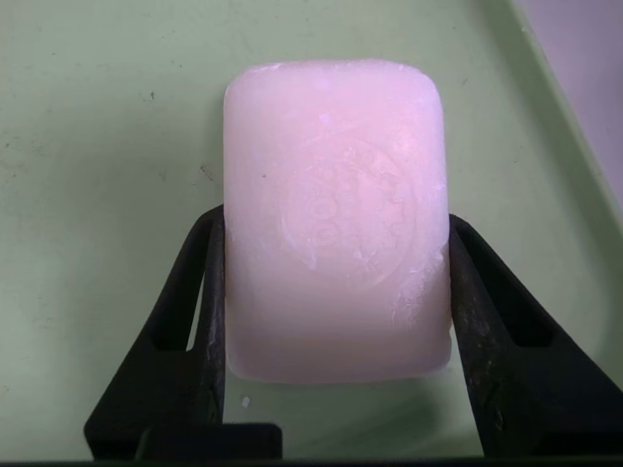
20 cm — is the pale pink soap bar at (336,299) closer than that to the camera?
Yes
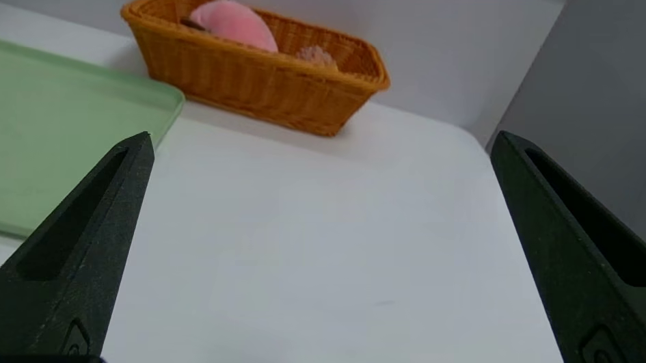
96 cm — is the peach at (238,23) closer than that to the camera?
Yes
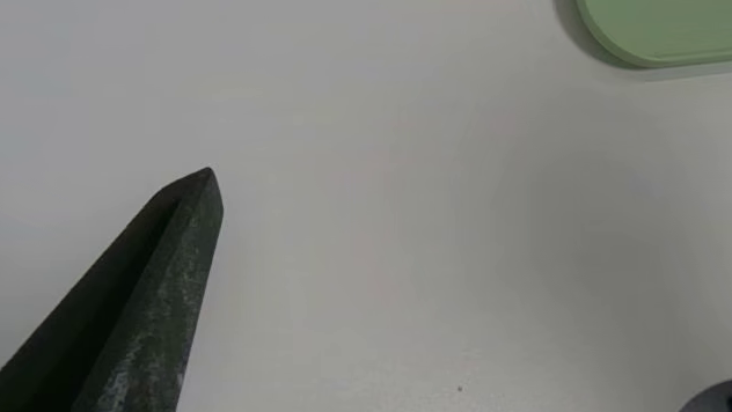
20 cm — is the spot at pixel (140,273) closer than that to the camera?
Yes
